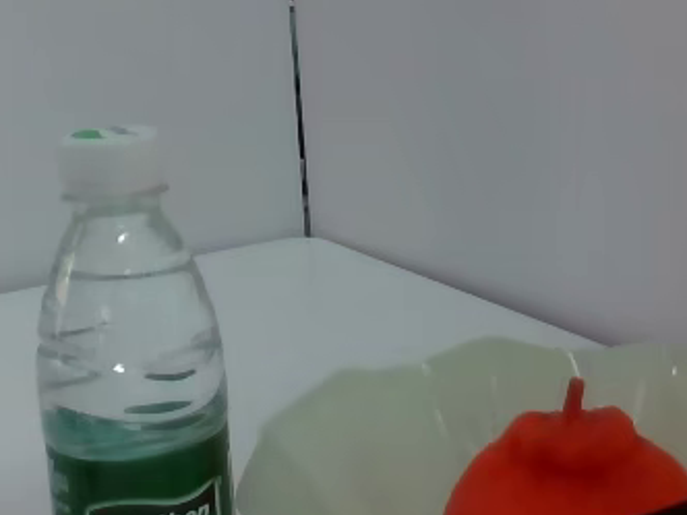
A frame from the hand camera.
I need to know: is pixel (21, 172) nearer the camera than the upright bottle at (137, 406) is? No
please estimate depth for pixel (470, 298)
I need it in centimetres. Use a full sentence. The z-distance from the camera to pixel (470, 298) is 80.4 centimetres.
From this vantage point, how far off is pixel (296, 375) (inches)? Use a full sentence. Seen from the camera, pixel (296, 375) lies at a depth of 27.0 inches.
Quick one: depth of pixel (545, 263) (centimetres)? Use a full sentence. The depth of pixel (545, 263) is 75.9 centimetres.
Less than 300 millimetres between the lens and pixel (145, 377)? No
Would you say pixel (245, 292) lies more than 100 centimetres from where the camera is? No
